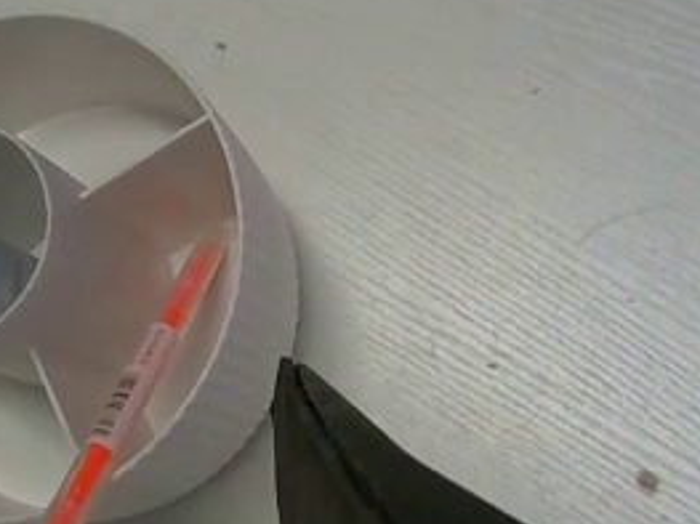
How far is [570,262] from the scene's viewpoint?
348mm

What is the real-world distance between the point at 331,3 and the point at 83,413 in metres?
0.187

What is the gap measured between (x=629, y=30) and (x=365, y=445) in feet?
0.921

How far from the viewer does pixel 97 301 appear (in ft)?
0.934

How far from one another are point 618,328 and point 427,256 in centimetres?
6.3

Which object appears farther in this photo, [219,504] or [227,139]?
[219,504]

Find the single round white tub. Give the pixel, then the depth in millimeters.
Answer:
[1,30], 302 millimeters

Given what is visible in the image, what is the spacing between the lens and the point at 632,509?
32.7cm

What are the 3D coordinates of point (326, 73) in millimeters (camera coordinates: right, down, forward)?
(-10, -68, 379)

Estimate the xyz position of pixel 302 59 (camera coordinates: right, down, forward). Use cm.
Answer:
(-1.8, -7.3, 38.2)

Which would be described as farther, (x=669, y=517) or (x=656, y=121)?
(x=656, y=121)

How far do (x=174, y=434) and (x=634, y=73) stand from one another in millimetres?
196

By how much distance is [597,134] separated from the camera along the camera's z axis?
1.169 ft

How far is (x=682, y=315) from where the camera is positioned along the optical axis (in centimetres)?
33.8

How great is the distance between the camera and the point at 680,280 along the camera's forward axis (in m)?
0.341

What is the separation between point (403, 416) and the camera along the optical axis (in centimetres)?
34.5

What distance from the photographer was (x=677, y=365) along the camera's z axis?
1.099 ft

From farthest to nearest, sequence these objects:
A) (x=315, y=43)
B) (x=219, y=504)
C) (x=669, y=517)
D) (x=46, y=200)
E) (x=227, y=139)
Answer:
(x=315, y=43)
(x=219, y=504)
(x=669, y=517)
(x=227, y=139)
(x=46, y=200)
